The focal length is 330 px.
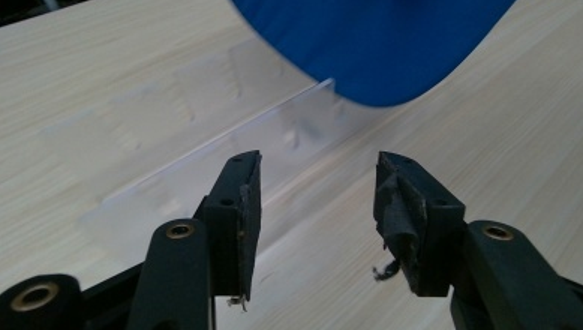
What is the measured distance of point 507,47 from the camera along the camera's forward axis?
1.076ft

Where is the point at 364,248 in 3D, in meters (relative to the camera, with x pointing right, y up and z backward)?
(0.045, -0.051, -0.200)

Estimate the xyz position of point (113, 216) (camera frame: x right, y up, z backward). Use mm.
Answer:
(-81, -24, -148)

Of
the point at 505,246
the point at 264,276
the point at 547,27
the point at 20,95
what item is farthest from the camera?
the point at 547,27

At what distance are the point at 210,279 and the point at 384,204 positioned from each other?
0.056 meters

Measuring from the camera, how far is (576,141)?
24.8 centimetres

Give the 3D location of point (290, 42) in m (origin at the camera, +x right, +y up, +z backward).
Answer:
(-0.001, 0.073, -0.192)

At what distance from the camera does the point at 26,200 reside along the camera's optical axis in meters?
0.228

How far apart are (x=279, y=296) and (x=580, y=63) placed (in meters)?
0.355

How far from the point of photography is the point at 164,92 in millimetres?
195

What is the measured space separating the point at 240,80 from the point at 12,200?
181mm

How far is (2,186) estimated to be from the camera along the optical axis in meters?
0.235

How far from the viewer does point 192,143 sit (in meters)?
0.240

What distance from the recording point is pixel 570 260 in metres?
0.191

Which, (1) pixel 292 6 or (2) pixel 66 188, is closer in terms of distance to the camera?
(1) pixel 292 6

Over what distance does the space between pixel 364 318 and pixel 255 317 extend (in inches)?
2.32

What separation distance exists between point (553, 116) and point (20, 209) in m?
0.411

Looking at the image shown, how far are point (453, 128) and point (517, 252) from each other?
220 mm

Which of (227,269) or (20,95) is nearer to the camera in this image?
(227,269)

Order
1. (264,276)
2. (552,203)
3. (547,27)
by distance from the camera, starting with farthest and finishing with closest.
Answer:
(547,27)
(552,203)
(264,276)

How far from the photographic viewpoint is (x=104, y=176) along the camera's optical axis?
0.213m

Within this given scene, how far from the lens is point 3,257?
0.663 feet
